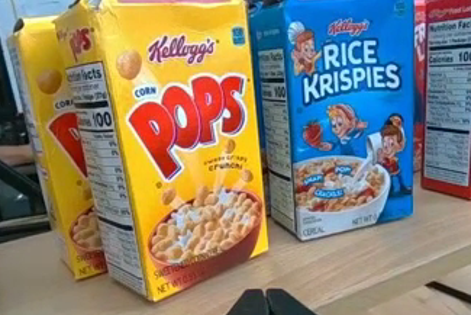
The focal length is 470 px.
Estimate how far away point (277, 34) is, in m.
0.252
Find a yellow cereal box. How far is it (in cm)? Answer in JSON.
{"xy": [152, 38], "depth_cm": 20.4}
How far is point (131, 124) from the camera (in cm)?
20.4
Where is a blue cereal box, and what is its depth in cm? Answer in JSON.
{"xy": [334, 35], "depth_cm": 25.5}
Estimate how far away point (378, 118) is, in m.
0.278
